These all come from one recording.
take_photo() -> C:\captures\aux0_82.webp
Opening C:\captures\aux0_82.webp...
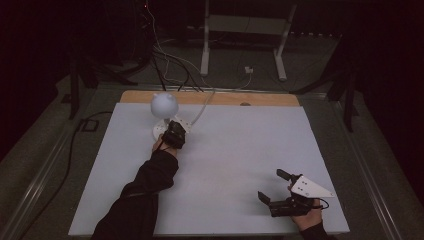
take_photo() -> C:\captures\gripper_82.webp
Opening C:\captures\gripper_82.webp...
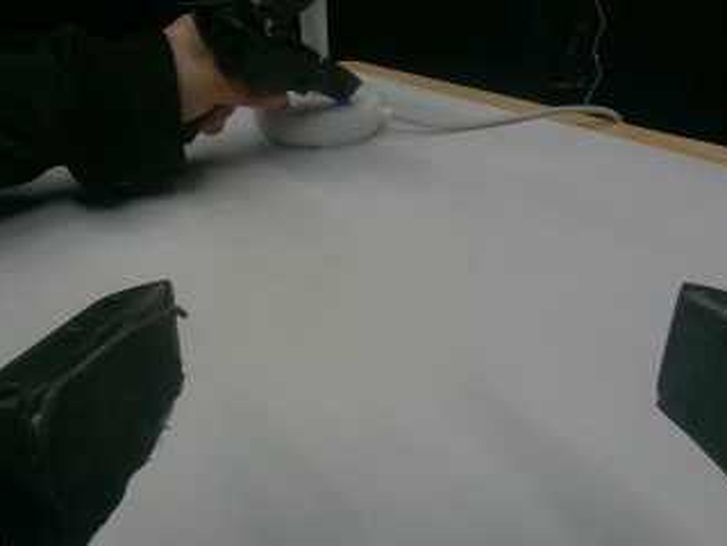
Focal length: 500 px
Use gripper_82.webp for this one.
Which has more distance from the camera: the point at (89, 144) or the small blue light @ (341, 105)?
The small blue light @ (341, 105)
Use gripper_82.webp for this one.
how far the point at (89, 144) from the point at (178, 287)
0.129 metres
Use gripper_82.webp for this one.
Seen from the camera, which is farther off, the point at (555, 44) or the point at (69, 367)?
The point at (555, 44)
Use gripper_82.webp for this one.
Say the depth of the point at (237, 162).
0.399 metres
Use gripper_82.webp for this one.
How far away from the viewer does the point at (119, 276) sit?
0.277 metres
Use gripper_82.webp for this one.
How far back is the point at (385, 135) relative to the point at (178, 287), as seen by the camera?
0.172 metres
